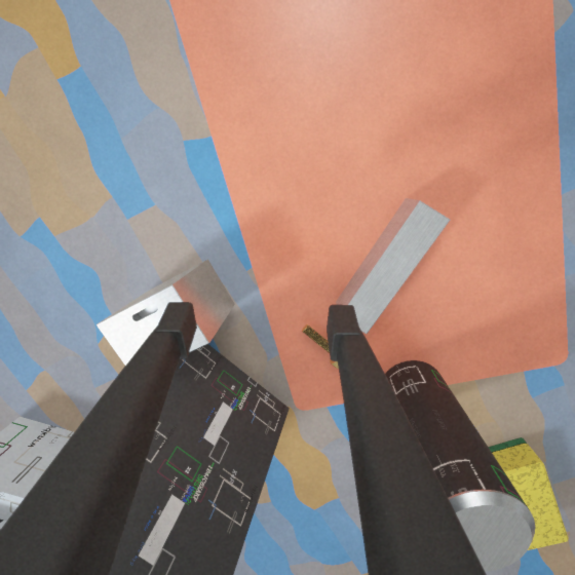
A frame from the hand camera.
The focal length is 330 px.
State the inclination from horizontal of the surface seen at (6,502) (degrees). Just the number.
0
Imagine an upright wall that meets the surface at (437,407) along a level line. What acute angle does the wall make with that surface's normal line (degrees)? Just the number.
90
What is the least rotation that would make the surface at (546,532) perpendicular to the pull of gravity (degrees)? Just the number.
0
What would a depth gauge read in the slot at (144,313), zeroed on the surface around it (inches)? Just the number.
0.3
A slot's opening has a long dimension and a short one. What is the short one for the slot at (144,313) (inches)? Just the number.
0.2
